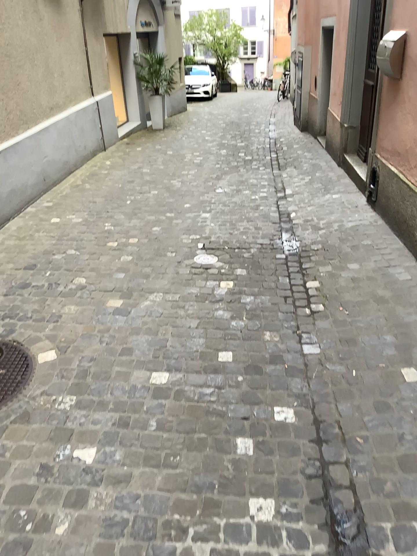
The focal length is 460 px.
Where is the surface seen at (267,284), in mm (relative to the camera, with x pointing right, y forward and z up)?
(412, 3191, -87)

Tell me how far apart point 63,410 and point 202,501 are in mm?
802

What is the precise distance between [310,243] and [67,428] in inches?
95.8

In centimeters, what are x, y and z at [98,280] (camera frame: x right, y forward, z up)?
(-78, 329, -6)

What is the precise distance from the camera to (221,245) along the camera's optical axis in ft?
12.4

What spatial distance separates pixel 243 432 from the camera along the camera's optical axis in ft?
6.46

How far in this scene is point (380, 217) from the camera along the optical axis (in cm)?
407

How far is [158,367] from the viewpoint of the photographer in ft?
7.84

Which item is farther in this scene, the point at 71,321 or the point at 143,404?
the point at 71,321

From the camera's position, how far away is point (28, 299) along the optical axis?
306 centimetres

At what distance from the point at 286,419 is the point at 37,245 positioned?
2.73 meters

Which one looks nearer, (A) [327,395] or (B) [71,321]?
(A) [327,395]

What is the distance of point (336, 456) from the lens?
185 centimetres

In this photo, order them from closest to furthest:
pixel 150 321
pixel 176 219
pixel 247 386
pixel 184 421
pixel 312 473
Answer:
1. pixel 312 473
2. pixel 184 421
3. pixel 247 386
4. pixel 150 321
5. pixel 176 219

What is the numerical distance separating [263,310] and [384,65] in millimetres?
2314

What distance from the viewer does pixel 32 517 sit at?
162 centimetres

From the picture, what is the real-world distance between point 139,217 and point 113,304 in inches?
62.7

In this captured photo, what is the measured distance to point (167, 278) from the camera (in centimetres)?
329

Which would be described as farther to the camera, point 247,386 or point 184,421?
point 247,386

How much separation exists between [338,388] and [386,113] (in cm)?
263

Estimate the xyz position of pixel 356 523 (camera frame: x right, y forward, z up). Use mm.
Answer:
(511, 1586, -865)

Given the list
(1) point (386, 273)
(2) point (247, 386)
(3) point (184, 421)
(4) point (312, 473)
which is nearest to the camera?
(4) point (312, 473)

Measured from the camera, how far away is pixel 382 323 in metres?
2.63
